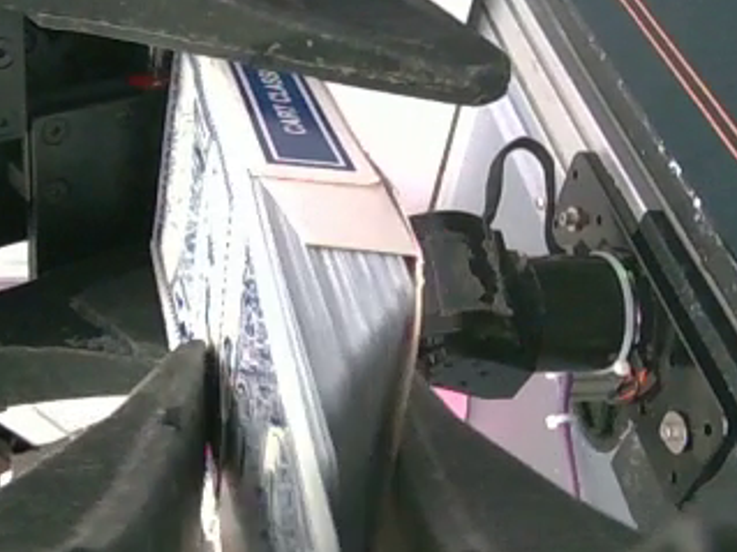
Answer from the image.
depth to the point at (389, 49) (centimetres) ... 14.6
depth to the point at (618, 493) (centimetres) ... 52.1
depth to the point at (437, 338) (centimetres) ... 42.6
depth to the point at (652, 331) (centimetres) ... 46.8
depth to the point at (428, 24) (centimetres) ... 15.4
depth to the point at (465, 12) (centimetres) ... 70.0
